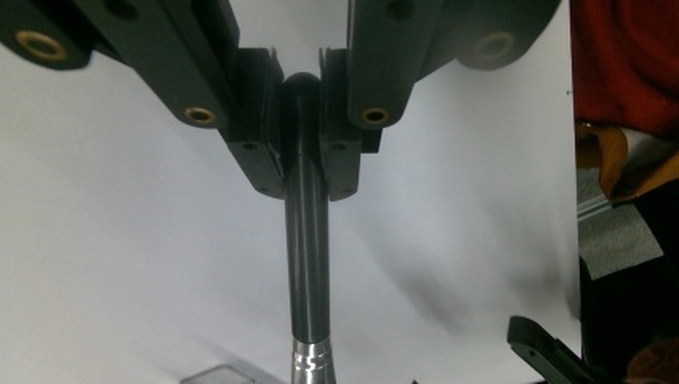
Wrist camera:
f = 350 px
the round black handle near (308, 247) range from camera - 3.5 inches.
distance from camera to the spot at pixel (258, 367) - 12.9 inches.
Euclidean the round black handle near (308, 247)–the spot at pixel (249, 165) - 1.0 inches.
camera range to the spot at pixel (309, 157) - 3.4 inches.
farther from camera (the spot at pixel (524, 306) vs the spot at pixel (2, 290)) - The spot at pixel (524, 306).
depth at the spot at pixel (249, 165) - 3.2 inches.
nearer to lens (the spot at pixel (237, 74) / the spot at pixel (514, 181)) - The spot at pixel (237, 74).
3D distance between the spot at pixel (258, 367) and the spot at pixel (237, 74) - 12.7 inches.
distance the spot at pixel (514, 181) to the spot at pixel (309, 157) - 7.0 inches.
